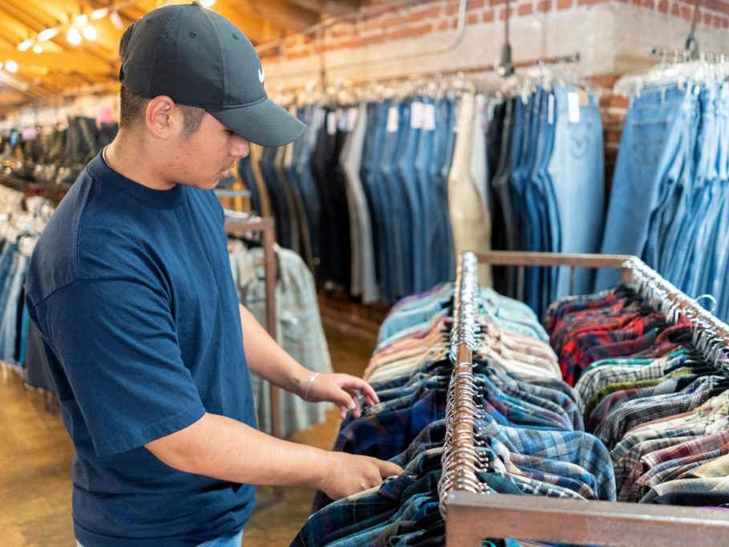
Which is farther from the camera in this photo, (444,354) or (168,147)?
(444,354)

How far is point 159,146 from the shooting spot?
3.55 ft

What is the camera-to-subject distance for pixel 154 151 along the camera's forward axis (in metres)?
1.09

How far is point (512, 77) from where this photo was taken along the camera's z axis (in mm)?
3414

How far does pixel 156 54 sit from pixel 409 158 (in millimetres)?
2727

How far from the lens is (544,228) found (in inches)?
122

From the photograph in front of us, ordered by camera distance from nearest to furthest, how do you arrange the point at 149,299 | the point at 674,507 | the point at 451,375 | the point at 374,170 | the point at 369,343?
the point at 674,507
the point at 149,299
the point at 451,375
the point at 374,170
the point at 369,343

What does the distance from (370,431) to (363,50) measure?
3.89 meters

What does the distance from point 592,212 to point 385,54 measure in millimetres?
2092

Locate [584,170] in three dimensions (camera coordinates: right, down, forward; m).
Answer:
(1.07, -0.50, 3.07)

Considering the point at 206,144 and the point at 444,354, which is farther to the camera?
the point at 444,354

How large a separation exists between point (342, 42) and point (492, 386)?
13.6ft

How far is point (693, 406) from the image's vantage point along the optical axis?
4.15 feet

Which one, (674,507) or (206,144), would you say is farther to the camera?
(206,144)

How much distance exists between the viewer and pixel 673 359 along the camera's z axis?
1437 mm

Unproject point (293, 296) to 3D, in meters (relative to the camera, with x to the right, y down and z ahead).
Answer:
(-0.32, 0.10, 2.88)

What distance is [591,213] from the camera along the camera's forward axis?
3.13m

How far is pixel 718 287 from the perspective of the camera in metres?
2.83

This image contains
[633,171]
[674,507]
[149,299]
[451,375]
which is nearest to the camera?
[674,507]

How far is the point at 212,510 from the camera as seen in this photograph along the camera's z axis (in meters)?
1.25

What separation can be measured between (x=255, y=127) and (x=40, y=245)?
0.41 metres

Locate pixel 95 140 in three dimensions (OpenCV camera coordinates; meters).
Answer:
(-1.31, -0.65, 3.10)

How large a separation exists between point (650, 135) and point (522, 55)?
1.05m
